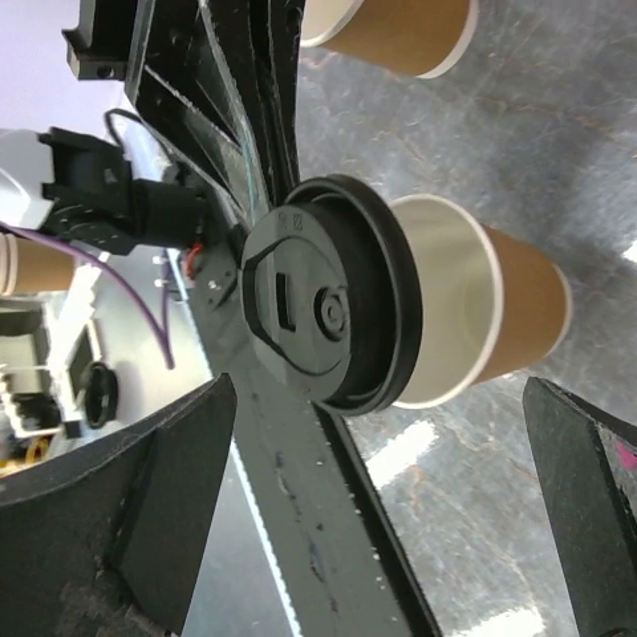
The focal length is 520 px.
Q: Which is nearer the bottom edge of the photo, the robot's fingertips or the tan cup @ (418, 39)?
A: The robot's fingertips are nearer the bottom of the photo than the tan cup @ (418, 39).
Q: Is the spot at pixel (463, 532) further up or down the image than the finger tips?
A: In the image, the spot at pixel (463, 532) appears further down.
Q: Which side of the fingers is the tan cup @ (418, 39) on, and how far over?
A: Maybe 22 mm right.
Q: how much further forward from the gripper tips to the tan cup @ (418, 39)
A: 219 mm in the pointing direction.
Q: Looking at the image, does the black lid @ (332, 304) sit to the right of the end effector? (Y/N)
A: N
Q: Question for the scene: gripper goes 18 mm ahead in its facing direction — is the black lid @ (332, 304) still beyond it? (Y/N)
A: Y
